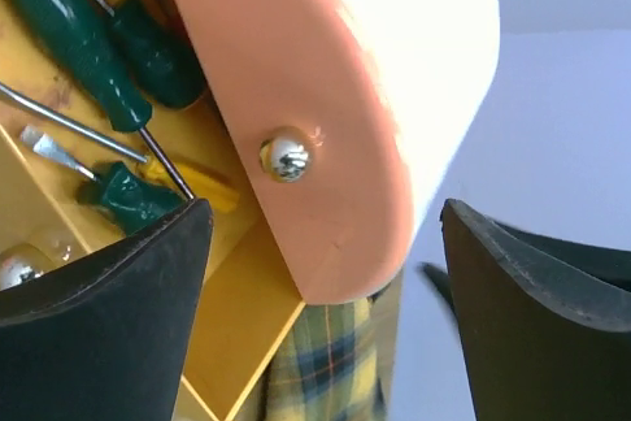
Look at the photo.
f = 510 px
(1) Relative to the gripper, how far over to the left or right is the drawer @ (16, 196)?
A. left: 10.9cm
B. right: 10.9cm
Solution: A.
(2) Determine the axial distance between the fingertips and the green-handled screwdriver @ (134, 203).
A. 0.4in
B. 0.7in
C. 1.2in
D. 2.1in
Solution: D.
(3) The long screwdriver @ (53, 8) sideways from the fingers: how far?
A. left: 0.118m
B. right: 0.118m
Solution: A.
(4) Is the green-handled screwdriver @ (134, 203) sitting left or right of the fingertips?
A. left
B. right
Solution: A.
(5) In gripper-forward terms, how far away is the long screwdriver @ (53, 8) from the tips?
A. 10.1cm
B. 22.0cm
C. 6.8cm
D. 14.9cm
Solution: A.
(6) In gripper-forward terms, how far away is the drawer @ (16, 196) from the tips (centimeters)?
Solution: 1.8cm
